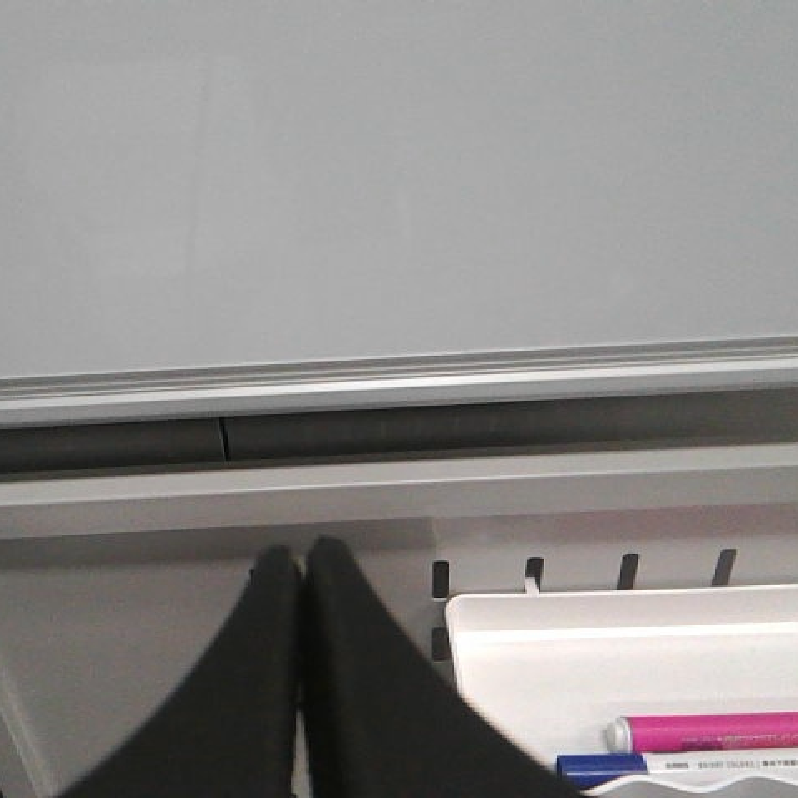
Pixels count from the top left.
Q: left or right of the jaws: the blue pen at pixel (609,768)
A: right
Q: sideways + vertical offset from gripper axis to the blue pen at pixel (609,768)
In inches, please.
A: right 4.6 inches; down 7.0 inches
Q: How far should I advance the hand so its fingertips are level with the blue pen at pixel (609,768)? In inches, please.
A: 5.6 inches
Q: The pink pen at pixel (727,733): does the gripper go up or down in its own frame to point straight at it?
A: down
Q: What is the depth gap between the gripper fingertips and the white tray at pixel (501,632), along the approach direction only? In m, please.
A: 0.203 metres
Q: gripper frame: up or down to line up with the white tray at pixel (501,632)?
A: down
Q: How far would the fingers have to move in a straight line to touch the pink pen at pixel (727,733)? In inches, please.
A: 11.3 inches
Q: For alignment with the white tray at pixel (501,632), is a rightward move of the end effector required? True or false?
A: true
